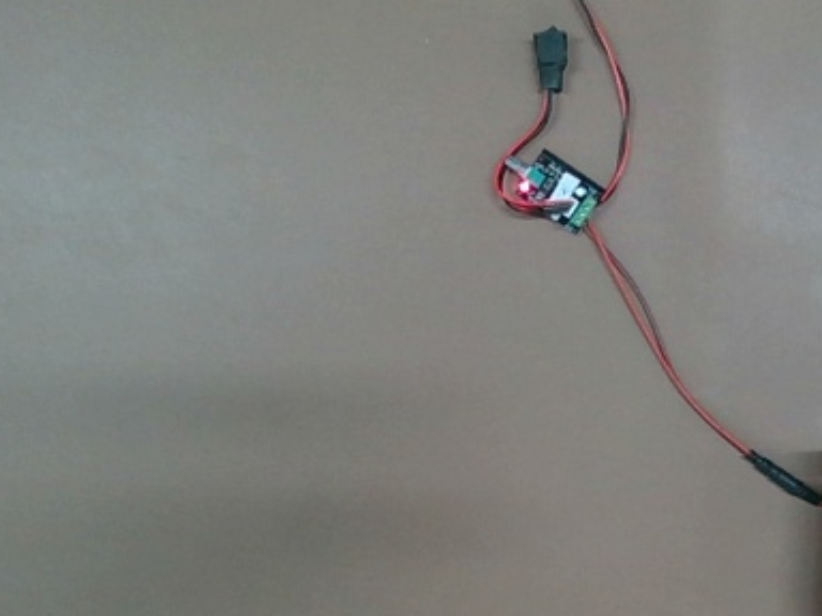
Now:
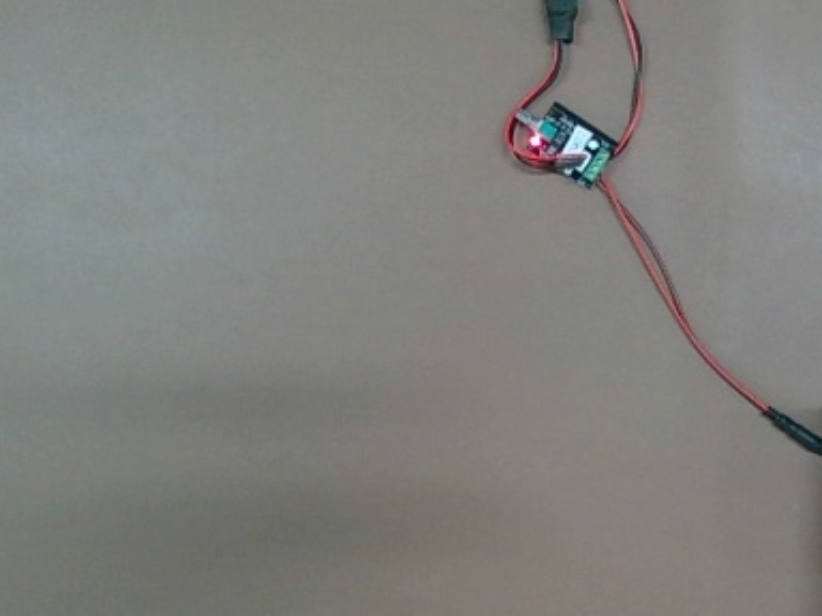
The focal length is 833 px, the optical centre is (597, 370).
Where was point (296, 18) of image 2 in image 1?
[293, 64]
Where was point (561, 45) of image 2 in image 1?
[551, 95]
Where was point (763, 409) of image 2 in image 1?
[745, 452]
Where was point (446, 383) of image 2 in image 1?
[433, 422]
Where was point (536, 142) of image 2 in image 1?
[524, 188]
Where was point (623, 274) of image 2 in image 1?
[609, 318]
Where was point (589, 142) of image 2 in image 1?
[577, 188]
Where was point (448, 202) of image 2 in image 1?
[438, 244]
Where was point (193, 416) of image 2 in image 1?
[184, 449]
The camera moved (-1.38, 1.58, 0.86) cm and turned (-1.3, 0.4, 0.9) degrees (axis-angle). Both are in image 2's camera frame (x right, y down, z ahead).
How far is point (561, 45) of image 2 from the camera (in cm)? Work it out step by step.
Match in image 1: (551, 95)
Lens distortion: small
With the camera's turn undone = (551, 95) rotated by (1.3, -0.4, -0.9) degrees = (540, 75)
Parallax in y = 75 - 45 = 30 px
Pixels from centre = 75 - 370 = -295 px
Depth = (focal length × move down - pixels from centre × move ahead) / parallax = (833 × 1.58 - (-295) × 0.86) / 30 = (1316.14 - (-253.7)) / 30 = 1569.84 / 30 = 52.3 cm
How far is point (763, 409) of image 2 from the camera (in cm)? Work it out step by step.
Match in image 1: (745, 452)
Lens distortion: small
With the camera's turn undone = (745, 452) rotated by (1.3, -0.4, -0.9) degrees = (740, 431)
Parallax in x = 740 - 763 = -23 px
Pixels from centre = 740 - 597 = 143 px
Depth = (focal length × move right - pixels from centre × move ahead) / parallax = (833 × (-1.38) - 143 × 0.86) / (-23) = (-1149.54 - 122.98) / (-23) = -1272.52 / (-23) = 55.3 cm
